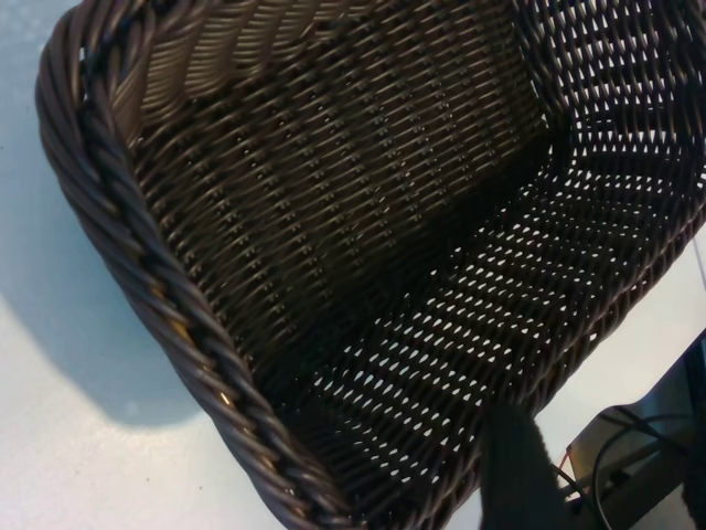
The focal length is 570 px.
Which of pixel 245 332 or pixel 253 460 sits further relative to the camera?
pixel 245 332

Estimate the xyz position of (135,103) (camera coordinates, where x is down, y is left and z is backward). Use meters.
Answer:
(-0.045, 0.069, -0.175)

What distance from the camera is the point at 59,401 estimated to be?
0.215 meters

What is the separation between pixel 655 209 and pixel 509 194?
7.0 cm

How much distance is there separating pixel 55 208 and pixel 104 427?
0.087 meters

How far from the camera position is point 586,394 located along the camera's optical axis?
404 mm

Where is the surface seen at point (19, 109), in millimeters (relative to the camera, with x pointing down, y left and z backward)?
(-47, 114, -193)

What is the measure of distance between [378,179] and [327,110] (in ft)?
0.132

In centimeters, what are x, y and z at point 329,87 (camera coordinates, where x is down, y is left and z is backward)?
(-6.8, 1.3, -24.2)

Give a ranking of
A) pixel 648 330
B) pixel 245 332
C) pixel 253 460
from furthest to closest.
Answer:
pixel 648 330, pixel 245 332, pixel 253 460

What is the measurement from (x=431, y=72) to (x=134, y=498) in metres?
0.228

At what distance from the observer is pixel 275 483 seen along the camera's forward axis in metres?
0.165

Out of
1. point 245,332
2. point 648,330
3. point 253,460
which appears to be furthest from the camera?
point 648,330

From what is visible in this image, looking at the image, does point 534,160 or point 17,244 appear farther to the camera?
point 534,160

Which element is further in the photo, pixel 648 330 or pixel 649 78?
pixel 648 330

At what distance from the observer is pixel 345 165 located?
0.825 feet

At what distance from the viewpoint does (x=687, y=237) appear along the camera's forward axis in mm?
255

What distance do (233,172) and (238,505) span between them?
6.08 inches

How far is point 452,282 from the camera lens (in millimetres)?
278

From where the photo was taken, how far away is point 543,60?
0.300 meters

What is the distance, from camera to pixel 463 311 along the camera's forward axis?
0.852 ft

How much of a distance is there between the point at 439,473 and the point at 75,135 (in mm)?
153

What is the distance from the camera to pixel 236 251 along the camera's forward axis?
227mm
